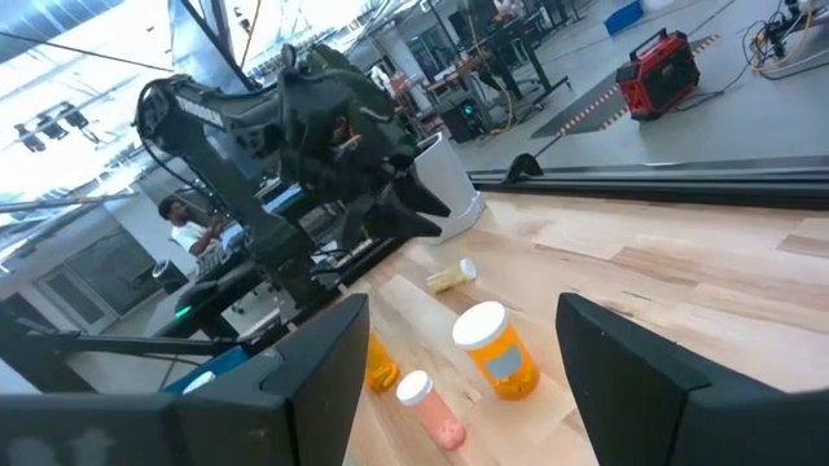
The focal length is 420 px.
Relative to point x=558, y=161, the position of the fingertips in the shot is lower.
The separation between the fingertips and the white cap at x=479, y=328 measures 21.1 cm.
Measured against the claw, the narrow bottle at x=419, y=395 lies left.
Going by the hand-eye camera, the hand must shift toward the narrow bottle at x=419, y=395 down.
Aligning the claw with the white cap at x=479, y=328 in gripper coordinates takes 3.4 cm to the right and 12.0 cm down.
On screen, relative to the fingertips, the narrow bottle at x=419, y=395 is lower.
